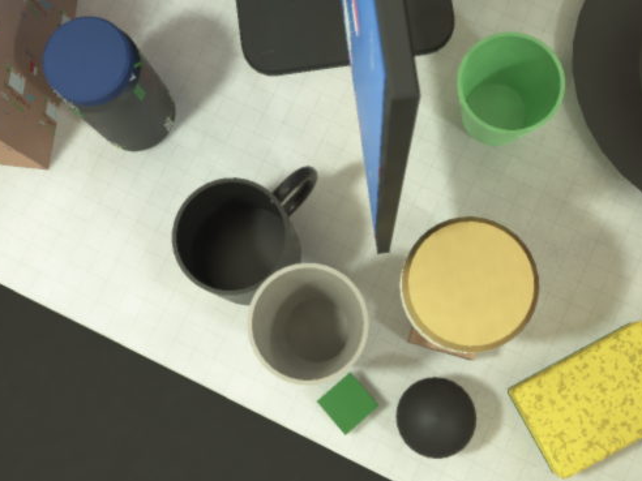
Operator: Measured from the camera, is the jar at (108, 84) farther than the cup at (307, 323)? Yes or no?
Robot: no
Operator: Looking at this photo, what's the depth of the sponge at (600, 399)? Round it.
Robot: approx. 62 cm
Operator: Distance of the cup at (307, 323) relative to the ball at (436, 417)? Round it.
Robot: approx. 12 cm
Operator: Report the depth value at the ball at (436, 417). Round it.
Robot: approx. 60 cm
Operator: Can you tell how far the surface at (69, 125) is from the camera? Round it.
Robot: approx. 70 cm
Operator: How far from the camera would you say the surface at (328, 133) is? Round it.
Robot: approx. 69 cm
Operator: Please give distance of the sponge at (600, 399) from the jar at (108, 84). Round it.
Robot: approx. 40 cm
